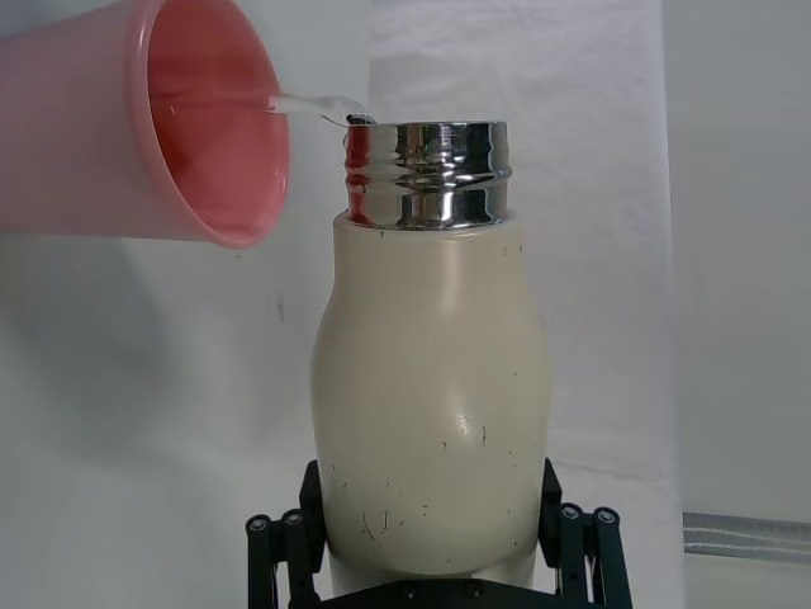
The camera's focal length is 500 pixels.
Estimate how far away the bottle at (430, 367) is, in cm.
12.5
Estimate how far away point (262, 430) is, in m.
0.300
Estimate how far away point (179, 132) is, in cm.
16.7
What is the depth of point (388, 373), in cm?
11.7
